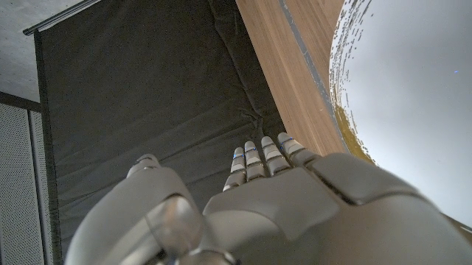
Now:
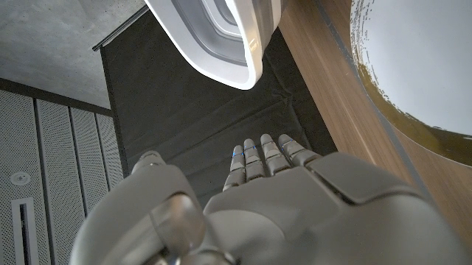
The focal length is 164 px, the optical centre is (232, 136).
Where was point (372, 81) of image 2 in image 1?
[351, 128]
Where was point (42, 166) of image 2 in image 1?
out of view
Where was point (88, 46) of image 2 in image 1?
[19, 27]
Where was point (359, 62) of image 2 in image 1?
[337, 104]
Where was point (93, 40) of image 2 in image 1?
[26, 21]
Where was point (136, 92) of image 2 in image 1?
[78, 94]
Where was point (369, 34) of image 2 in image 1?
[351, 75]
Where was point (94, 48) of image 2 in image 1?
[25, 32]
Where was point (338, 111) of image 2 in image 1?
[309, 144]
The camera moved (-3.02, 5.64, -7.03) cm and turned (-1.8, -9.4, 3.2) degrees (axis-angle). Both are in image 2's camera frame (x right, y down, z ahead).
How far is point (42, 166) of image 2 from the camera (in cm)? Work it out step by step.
Same point in image 1: out of view, so can't triangulate
Depth by eye ≈ 102.3 cm
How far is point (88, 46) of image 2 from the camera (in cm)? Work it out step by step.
Same point in image 1: (19, 27)
Lens distortion: small, but non-square pixels can throw off triangulation
Depth by eye ≈ 102.7 cm
